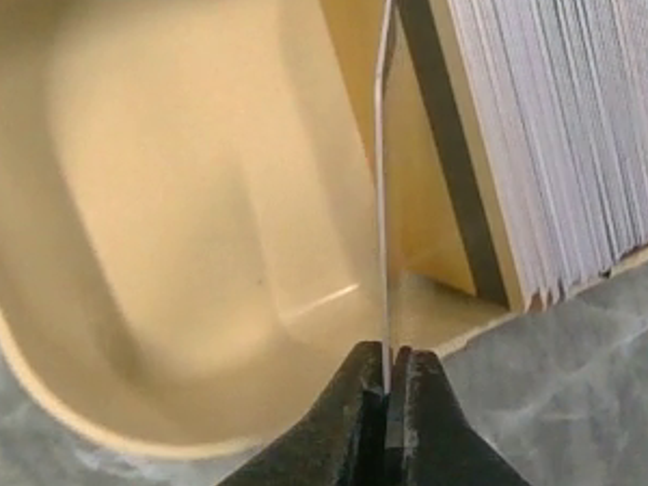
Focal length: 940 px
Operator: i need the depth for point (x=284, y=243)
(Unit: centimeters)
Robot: roughly 21.7 centimeters
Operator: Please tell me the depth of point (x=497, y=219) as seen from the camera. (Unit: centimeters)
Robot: roughly 17.7 centimeters
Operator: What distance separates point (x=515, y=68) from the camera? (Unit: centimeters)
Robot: roughly 17.0 centimeters
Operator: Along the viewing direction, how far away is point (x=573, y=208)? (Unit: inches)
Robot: roughly 7.1 inches
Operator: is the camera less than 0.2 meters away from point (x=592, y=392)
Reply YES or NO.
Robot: NO
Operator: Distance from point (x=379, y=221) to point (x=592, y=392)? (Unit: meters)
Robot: roughly 0.095 meters
